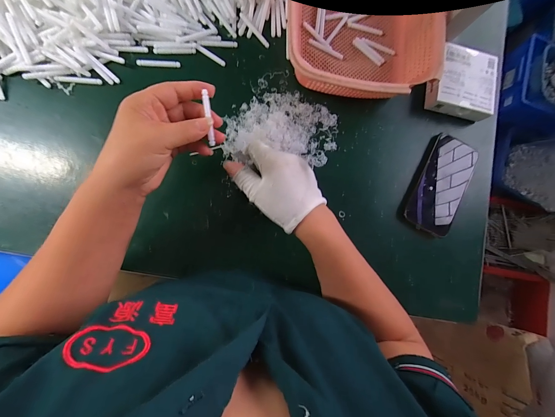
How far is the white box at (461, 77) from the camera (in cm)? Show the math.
Edges: (426, 83), (495, 100)
True span across the view ≈ 11.5 cm
Apparent span = sqrt((495 - 426)^2 + (100 - 83)^2) = 71 px
Focal length ≈ 250 px
Distance from the camera = focal length * true span / apparent span = 250 * 11.5 / 71 = 40.5 cm
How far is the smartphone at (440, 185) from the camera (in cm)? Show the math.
Edges: (460, 140), (421, 230)
True span across the view ≈ 15.5 cm
Apparent span = sqrt((460 - 421)^2 + (230 - 140)^2) = 98 px
Distance from the camera = focal length * true span / apparent span = 250 * 15.5 / 98 = 39.5 cm
